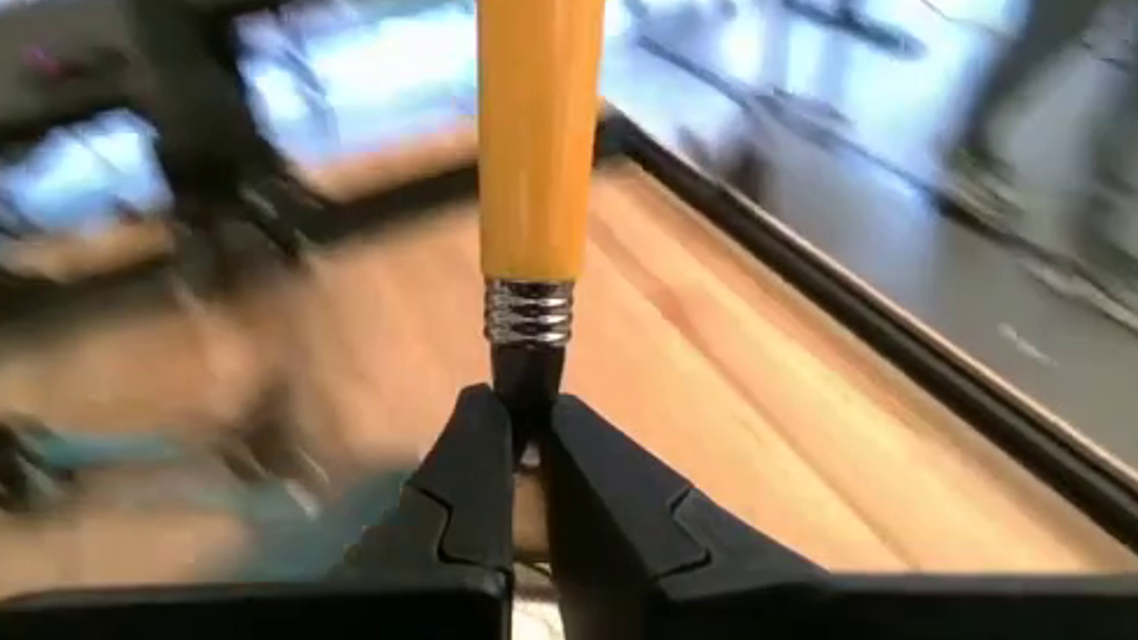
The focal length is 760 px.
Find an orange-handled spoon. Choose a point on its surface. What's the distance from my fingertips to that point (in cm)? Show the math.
Where the fingertips would meet: at (543, 420), depth ≈ 10.9 cm
Orange-handled spoon: at (545, 61), depth ≈ 9.2 cm
Ahead = object depth − fingertip depth = 9.2 − 10.9 = -1.7 cm
Right of the fingertips ≈ -0.1 cm
Down from the fingertips ≈ -4.7 cm
Total distance = √(ahead² + right² + down²) = √((-1.7)² + (-0.1)² + (-4.7)²) = 5.0 cm
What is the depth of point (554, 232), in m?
0.098
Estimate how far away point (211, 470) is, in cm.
46.5
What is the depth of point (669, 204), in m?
0.647
